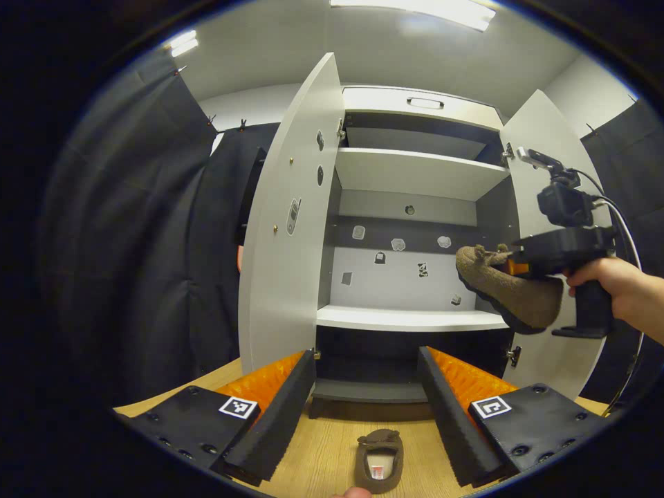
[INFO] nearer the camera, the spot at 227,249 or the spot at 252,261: The spot at 252,261.
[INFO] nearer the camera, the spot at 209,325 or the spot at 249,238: The spot at 249,238.
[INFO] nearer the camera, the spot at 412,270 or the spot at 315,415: The spot at 315,415.
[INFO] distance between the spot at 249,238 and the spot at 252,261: 24 millimetres.
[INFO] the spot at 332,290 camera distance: 725 millimetres.
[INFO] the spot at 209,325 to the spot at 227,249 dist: 446 millimetres.
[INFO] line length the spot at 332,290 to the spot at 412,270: 277 millimetres.
